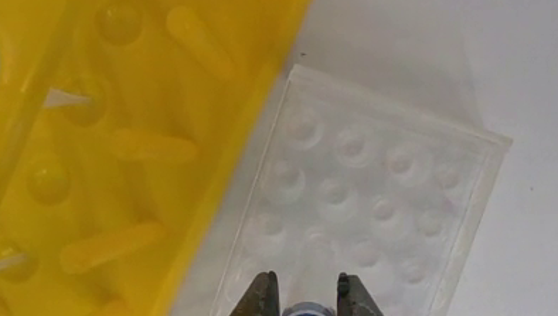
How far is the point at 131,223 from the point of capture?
22.4 cm

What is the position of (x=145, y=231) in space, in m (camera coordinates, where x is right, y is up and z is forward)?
(-0.048, -0.027, 0.221)

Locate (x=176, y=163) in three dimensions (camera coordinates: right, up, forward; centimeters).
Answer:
(-3.7, -0.3, 22.4)

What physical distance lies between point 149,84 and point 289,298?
9.5 cm

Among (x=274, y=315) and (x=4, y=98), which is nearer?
(x=274, y=315)

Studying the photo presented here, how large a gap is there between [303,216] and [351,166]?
0.086 feet

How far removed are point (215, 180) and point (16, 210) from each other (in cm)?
7.4

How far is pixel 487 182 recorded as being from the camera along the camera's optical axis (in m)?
0.227

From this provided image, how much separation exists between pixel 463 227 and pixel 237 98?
0.098 metres

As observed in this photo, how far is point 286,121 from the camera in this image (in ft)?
0.764

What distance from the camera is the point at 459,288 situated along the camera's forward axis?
0.744 feet

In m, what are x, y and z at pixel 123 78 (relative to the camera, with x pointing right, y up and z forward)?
(-0.055, 0.028, 0.227)

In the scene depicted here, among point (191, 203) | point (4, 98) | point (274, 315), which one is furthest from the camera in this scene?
point (191, 203)

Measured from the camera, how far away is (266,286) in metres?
0.133

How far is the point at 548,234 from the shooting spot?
22.4cm

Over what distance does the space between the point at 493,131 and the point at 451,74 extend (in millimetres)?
27

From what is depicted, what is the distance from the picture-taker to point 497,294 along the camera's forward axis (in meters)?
0.225

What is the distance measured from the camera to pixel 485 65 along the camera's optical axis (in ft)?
0.749

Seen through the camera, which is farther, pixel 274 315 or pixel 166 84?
pixel 166 84

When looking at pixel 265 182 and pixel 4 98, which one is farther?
pixel 265 182

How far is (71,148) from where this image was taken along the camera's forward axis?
0.228m

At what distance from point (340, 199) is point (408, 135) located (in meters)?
0.035

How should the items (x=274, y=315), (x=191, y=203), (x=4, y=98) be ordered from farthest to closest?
(x=191, y=203) > (x=4, y=98) > (x=274, y=315)
